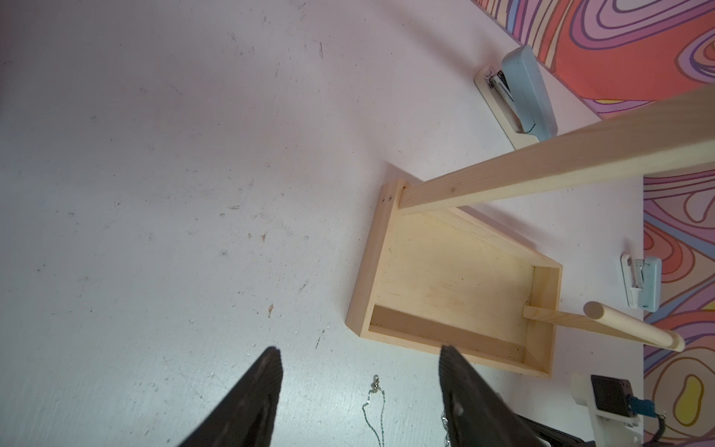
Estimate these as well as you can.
**Does pixel x=559, y=85 appear deeper in the image than pixel x=158, y=341? Answer in JSON.**
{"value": true}

**How much greater is the camera distance to pixel x=604, y=317 than to pixel x=265, y=411, in cm? Answer in JSON.**
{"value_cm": 11.8}

**Out of pixel x=374, y=378 and pixel x=260, y=374, which is closer in? Answer in JSON.**
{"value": "pixel x=260, y=374"}

**What's the length of the vector from pixel x=374, y=378 to pixel x=559, y=85, in cm? Answer in JSON.**
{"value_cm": 58.8}

**i need the depth for pixel x=309, y=150
Report lengths in cm. Answer in JSON.**
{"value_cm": 25.8}

**How far apart, point to point, are pixel x=158, y=341 and pixel x=265, y=411, in cm? Answer in JSON.**
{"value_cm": 17.0}

